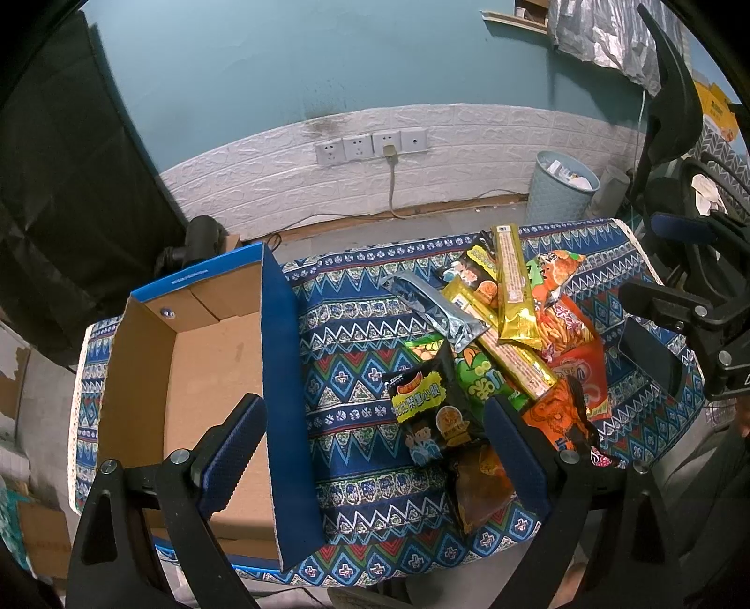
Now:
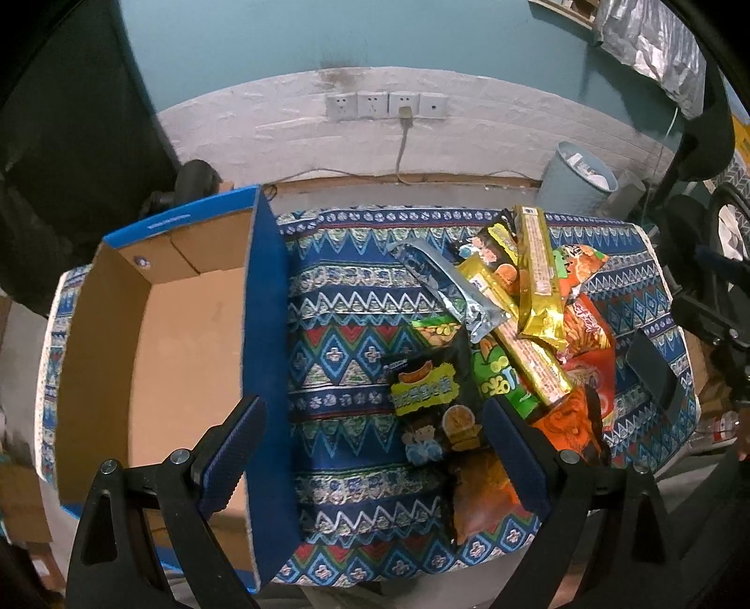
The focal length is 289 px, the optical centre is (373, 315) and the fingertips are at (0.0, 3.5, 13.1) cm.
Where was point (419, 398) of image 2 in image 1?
[415, 404]
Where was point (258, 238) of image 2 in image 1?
[268, 285]
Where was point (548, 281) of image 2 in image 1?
[520, 290]
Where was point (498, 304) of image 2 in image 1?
[479, 317]
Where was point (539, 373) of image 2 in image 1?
[523, 372]
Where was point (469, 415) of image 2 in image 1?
[458, 413]
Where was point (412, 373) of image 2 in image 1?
[407, 384]
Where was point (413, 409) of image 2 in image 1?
[411, 415]
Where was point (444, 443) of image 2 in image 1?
[440, 441]
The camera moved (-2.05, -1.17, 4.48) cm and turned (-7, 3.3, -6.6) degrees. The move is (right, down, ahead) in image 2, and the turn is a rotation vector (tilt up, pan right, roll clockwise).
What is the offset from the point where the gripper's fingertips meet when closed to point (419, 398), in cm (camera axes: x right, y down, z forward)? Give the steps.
Match in image 1: (415, 404)
Lens distortion: small
With the camera's turn undone = (415, 404) rotated by (7, -3.3, 6.6) degrees = (389, 369)
Parallax in x = 389 - 419 = -30 px
Pixels from centre = 389 - 373 = 16 px
Depth = (focal length * move right - pixels from centre * move ahead) / parallax = (289 * (-2.05) - 16 * 4.48) / (-30) = (-592.45 - 71.68) / (-30) = -664.13 / (-30) = 22.1 cm
Right of the camera ~ 3.7 cm
Down from the camera ~ 6.6 cm
Offset = (right, down, depth) - fingertips = (3.7, 6.6, 22.1) - (0.0, 3.5, 13.1) = (3.7, 3.1, 9.0) cm
Between the fingers? no
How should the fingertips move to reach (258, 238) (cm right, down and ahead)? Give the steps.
Match in image 1: (268, 285)
Lens distortion: small
With the camera's turn undone = (268, 285) rotated by (7, -3.3, 6.6) degrees = (252, 234)
Parallax in x = 252 - 258 = -6 px, too small to triangulate
Depth by eye ~ 21.0 cm
Right of the camera ~ -9.1 cm
Down from the camera ~ -6.2 cm
Offset = (right, down, depth) - fingertips = (-9.1, -6.2, 21.0) - (0.0, 3.5, 13.1) = (-9.1, -9.7, 7.9) cm
Between the fingers? no
